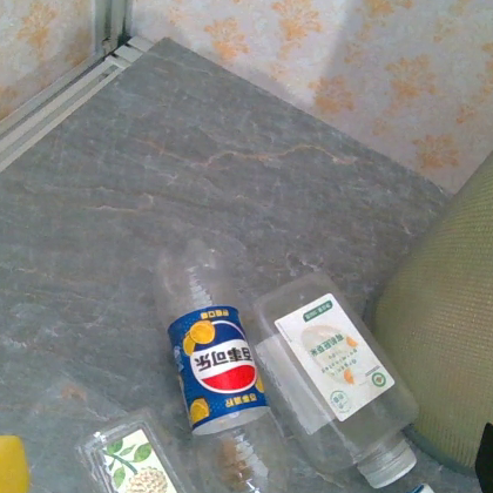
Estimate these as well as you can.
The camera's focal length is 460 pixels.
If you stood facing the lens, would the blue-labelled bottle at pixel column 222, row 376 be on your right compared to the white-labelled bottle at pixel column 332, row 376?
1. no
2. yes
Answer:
2. yes
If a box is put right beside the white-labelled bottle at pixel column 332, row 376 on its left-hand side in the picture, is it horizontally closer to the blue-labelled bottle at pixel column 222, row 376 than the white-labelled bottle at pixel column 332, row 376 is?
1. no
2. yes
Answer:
2. yes
